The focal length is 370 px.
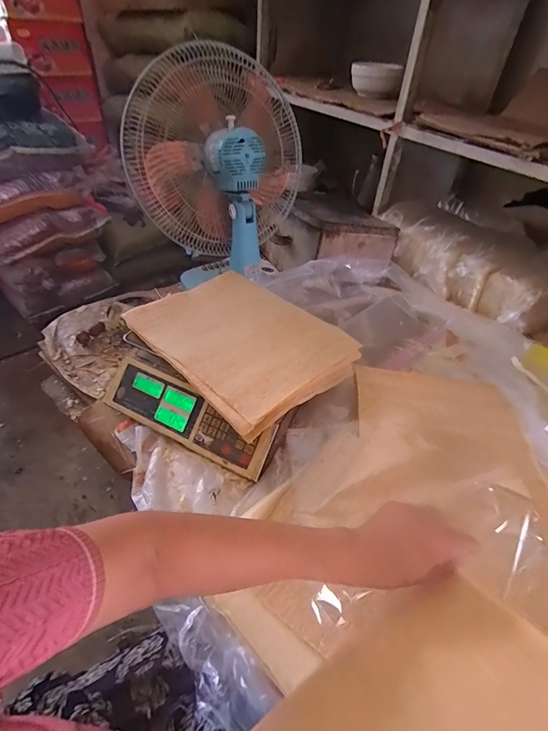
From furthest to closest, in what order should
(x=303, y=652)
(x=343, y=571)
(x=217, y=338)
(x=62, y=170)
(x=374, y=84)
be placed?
(x=62, y=170) > (x=374, y=84) > (x=217, y=338) > (x=303, y=652) > (x=343, y=571)

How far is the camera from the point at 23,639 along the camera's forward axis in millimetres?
208

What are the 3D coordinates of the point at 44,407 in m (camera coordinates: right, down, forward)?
(-0.788, 0.144, 1.244)

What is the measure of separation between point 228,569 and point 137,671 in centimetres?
26.1

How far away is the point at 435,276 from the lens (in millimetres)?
996

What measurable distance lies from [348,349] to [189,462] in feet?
1.10

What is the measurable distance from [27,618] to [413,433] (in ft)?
1.75

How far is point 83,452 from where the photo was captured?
3.794 ft

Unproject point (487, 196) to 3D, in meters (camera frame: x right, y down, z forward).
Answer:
(0.655, -0.517, 1.146)

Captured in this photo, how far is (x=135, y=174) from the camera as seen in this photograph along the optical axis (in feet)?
2.73

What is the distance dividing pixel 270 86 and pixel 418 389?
747 millimetres

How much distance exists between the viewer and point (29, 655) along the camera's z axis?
0.700ft

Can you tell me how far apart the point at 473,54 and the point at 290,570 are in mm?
1505

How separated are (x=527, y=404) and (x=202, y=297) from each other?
0.66 metres

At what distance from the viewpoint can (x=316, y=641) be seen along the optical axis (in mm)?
420

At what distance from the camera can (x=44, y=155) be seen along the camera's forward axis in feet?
4.17

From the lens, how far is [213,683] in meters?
0.44

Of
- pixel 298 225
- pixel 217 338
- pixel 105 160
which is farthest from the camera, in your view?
pixel 105 160

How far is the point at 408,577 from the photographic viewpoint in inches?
13.52

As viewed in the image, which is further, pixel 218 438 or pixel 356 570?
pixel 218 438

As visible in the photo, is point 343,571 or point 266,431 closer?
point 343,571

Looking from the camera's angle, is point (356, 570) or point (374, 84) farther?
point (374, 84)

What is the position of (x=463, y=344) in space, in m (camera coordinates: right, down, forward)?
(0.429, -0.048, 0.840)
